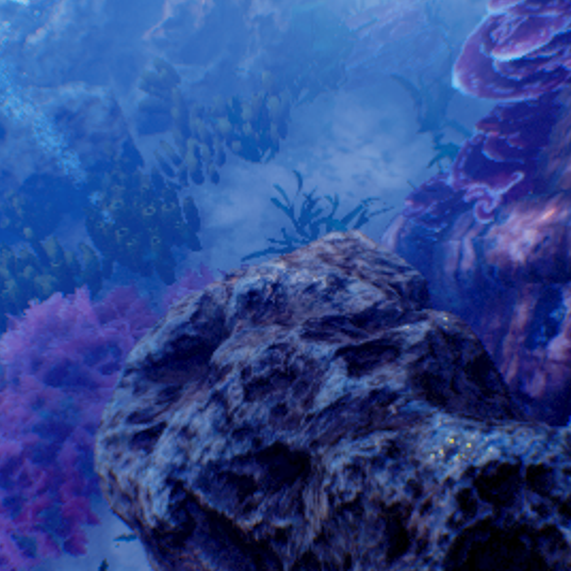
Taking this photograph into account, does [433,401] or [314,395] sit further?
[314,395]

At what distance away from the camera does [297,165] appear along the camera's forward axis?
9.24m

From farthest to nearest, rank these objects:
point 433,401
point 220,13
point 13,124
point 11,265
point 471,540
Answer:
point 220,13, point 13,124, point 11,265, point 433,401, point 471,540

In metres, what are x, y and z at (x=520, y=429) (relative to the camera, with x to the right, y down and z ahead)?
(0.63, 0.39, 1.85)

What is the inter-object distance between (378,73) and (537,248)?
6307mm

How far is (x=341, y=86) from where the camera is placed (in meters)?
10.1

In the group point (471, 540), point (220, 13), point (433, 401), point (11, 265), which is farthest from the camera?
point (220, 13)

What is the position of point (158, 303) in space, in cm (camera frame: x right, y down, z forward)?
(-148, 22, 786)

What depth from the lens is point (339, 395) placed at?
7.93 feet

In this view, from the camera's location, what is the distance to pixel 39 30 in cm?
1115

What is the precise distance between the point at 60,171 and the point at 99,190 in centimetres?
72

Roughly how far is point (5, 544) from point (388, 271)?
148 inches

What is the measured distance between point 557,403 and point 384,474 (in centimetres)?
196

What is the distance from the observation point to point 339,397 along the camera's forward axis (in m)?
2.41

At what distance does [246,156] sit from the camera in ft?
31.0

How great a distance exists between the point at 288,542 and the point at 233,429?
1.80ft

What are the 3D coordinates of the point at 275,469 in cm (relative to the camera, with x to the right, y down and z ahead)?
(-4, 66, 242)

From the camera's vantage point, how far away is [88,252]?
799 cm

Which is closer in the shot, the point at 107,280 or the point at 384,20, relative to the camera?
the point at 107,280

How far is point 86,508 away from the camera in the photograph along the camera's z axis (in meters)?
5.75

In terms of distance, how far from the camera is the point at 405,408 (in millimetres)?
2292

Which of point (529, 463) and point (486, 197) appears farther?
point (486, 197)

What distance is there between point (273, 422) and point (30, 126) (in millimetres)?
7840
